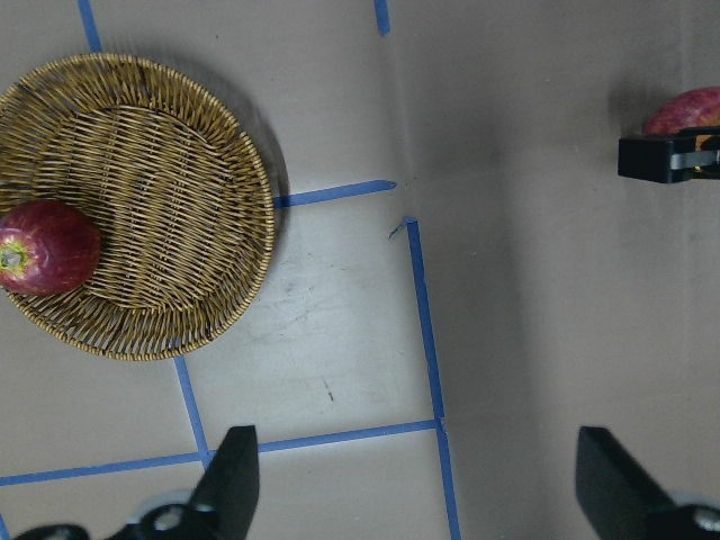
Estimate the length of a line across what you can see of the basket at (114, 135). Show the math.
Physical size ≈ 25.1 cm
Edges: (137, 59), (137, 359)
Apparent size = 359 - 59 = 300 px
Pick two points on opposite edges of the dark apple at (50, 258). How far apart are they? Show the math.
Physical size ≈ 7.8 cm
Edges: (50, 199), (50, 294)
Apparent size = 294 - 199 = 95 px
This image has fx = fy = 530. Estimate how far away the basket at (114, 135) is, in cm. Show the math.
Distance from the camera = focal length × physical size / apparent size = 530 × 25.1 / 300 = 44.3 cm
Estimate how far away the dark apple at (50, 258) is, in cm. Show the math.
Distance from the camera = focal length × physical size / apparent size = 530 × 7.8 / 95 = 43.5 cm
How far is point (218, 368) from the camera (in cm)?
51.1
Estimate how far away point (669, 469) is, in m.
0.539
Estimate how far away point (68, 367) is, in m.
0.512
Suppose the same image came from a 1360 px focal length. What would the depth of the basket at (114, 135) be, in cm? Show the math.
Distance from the camera = focal length × physical size / apparent size = 1360 × 25.1 / 300 = 113.8 cm
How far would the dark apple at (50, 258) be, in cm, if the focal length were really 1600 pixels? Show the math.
Distance from the camera = focal length × physical size / apparent size = 1600 × 7.8 / 95 = 131.4 cm
